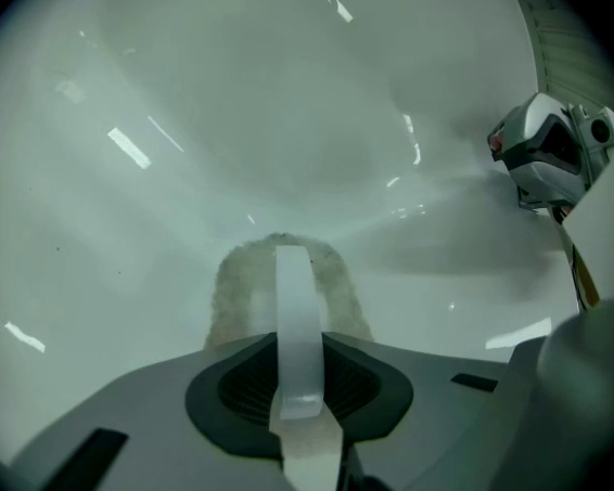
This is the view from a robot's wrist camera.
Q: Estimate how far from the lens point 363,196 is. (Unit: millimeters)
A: Roughly 160 mm.
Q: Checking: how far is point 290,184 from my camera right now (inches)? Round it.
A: 6 in.
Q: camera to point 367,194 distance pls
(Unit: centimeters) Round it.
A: The depth is 16 cm.
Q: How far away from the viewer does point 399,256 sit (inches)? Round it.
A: Estimated at 7 in.
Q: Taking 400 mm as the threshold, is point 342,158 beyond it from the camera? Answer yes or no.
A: No
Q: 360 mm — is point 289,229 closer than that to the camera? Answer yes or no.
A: Yes
